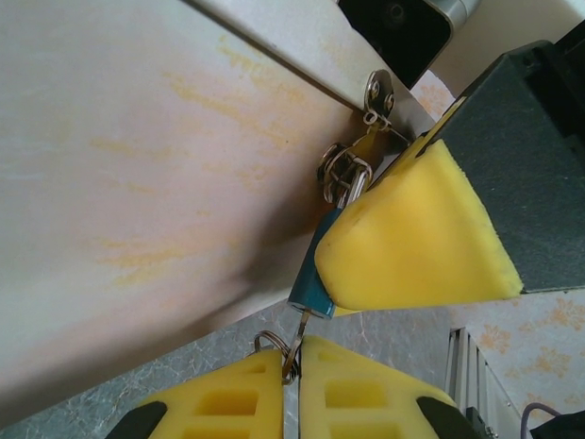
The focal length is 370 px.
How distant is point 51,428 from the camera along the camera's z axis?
0.140 m

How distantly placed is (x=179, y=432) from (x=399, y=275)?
0.050 metres

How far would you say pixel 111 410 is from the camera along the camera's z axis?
0.524 feet

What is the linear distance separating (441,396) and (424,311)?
53.0 centimetres

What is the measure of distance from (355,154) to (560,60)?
0.059 metres

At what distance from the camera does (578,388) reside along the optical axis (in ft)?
2.059

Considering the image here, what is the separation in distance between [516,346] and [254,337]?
1.997 ft

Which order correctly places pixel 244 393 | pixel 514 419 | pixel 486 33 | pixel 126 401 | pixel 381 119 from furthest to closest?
pixel 514 419, pixel 126 401, pixel 486 33, pixel 381 119, pixel 244 393

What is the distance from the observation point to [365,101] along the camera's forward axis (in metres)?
0.090

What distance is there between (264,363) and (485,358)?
743 millimetres

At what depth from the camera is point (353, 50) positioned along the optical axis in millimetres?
76

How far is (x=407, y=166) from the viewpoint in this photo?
0.261ft

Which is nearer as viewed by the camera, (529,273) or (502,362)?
(529,273)

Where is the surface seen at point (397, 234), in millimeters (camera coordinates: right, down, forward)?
(22, 3, 78)

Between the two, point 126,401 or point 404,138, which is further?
point 126,401

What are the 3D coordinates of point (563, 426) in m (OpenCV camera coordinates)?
(0.264, 0.201, 0.363)

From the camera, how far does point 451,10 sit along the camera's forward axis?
4.63 inches

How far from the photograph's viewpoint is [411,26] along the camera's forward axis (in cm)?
13.0

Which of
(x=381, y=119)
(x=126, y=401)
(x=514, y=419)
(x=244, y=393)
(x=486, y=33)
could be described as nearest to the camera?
(x=244, y=393)

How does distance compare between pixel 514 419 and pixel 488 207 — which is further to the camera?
pixel 514 419

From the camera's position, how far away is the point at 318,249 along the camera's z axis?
82 millimetres

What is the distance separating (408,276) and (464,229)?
0.015 metres

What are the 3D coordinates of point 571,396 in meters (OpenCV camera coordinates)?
(0.475, 0.303, 0.635)
